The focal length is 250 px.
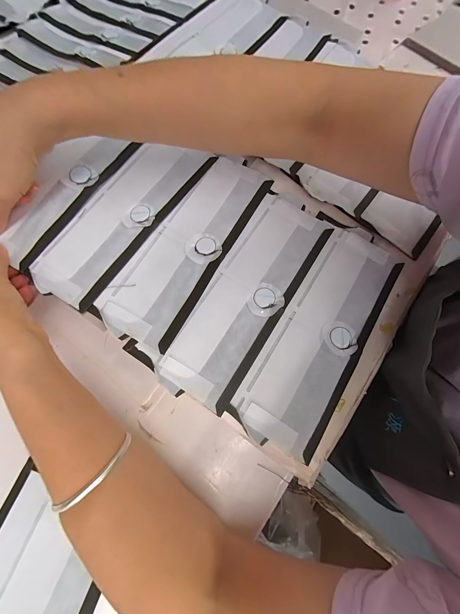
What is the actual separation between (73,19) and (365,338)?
22.61 inches

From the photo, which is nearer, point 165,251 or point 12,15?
point 165,251

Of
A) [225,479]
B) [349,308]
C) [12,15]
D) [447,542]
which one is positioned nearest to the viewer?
[447,542]

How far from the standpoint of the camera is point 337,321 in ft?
0.825

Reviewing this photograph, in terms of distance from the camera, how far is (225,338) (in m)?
0.240

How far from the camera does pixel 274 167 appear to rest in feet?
0.961

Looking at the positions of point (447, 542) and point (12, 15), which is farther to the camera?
point (12, 15)

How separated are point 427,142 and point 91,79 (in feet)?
0.815

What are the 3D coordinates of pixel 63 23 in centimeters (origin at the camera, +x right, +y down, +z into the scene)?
(-23.2, -39.6, 34.6)

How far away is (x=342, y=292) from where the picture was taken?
0.260 m

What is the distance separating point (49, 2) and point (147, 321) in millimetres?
498

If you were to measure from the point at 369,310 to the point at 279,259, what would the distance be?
107mm

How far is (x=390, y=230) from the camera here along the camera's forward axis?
283mm

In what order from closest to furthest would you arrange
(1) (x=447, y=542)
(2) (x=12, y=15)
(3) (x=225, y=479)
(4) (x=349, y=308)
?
(1) (x=447, y=542), (3) (x=225, y=479), (4) (x=349, y=308), (2) (x=12, y=15)

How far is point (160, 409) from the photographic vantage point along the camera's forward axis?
0.246 meters

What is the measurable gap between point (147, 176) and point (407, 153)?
0.817 feet

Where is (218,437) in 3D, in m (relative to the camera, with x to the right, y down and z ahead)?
(-0.012, 0.129, 0.244)

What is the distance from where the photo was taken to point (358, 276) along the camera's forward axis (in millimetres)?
267

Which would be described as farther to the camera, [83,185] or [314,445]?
[83,185]

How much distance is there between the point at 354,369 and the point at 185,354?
0.535ft

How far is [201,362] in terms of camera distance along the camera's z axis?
0.232 m

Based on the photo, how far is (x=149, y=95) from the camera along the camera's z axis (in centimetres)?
19.3

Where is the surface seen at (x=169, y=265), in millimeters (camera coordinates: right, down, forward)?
(-63, -42, 255)
